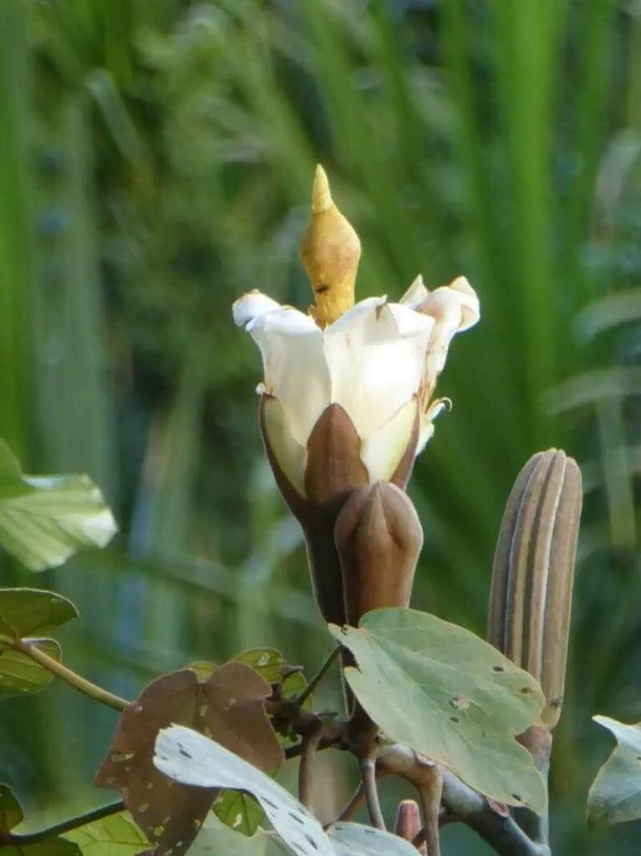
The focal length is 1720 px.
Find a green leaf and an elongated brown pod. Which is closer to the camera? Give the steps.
Green leaf: pixel (448, 700), depth: about 57.5 cm
Elongated brown pod: pixel (536, 572), depth: about 65.6 cm
Comparison: 57.5 < 65.6
Closer to the camera: green leaf
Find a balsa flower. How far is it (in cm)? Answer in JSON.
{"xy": [347, 382], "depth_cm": 62.1}
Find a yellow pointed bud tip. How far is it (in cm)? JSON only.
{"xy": [329, 255], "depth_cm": 64.1}
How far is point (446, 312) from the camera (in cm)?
64.5
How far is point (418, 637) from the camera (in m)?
0.590
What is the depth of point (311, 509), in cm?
63.0
